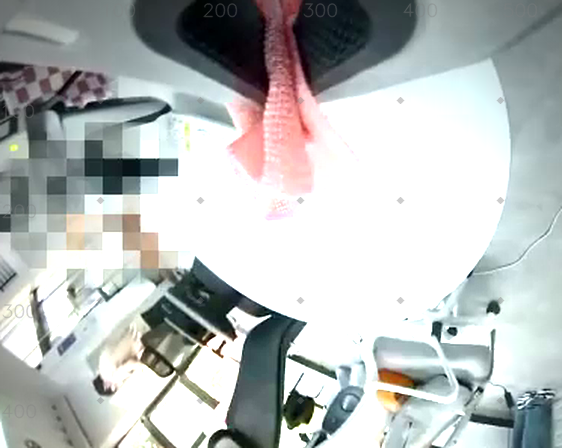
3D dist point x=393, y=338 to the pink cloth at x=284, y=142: 99 centimetres
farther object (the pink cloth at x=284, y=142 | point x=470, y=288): point x=470, y=288
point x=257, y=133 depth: 9 centimetres
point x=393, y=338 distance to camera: 82 centimetres
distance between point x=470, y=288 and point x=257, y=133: 127 centimetres
